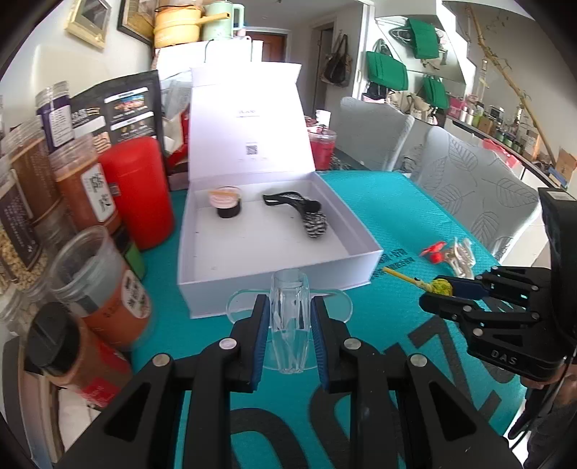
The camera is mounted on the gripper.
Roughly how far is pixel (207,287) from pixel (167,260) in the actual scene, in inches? Around 5.0 inches
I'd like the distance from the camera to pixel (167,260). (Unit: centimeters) Around 27.8 centimeters
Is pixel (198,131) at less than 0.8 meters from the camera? Yes
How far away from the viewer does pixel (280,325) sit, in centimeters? Around 10.8 centimeters
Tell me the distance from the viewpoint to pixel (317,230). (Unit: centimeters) Around 30.7 centimeters
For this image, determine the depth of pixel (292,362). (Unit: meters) Around 0.105 meters
